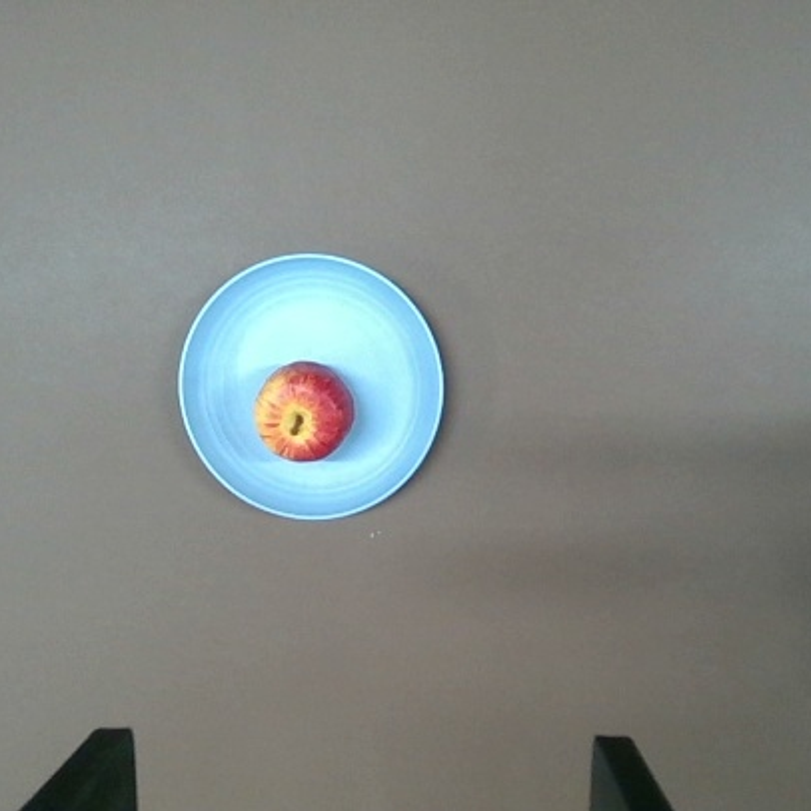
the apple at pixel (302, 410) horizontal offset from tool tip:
left 69 mm
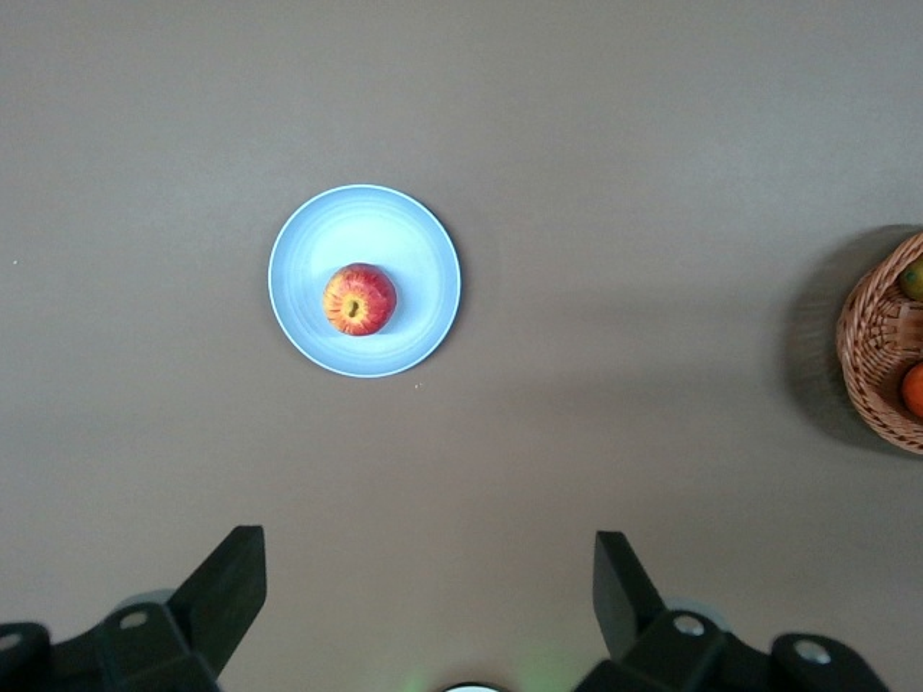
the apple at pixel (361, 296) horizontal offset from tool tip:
left 92 mm
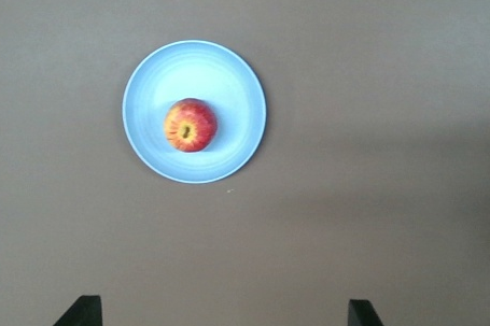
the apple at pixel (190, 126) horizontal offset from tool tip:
left 72 mm
